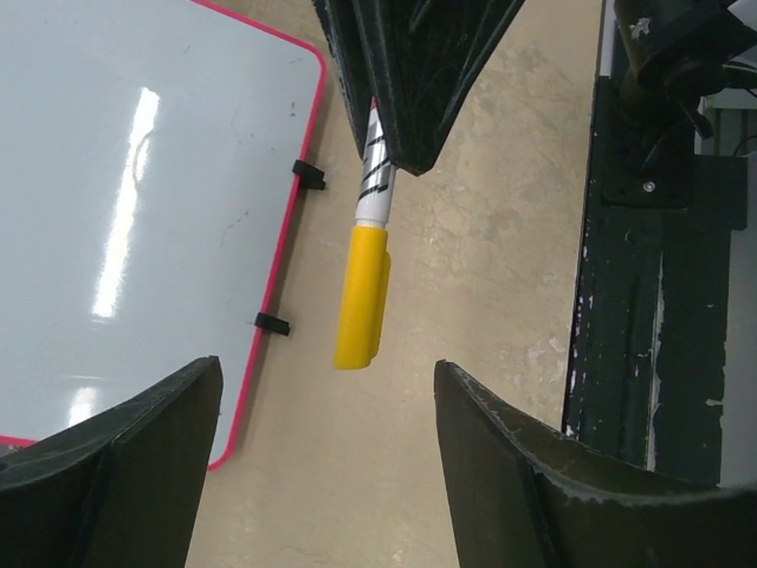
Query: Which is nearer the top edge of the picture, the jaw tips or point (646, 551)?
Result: the jaw tips
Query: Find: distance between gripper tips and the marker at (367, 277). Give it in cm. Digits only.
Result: 3.0
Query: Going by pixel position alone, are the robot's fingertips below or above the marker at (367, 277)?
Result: below
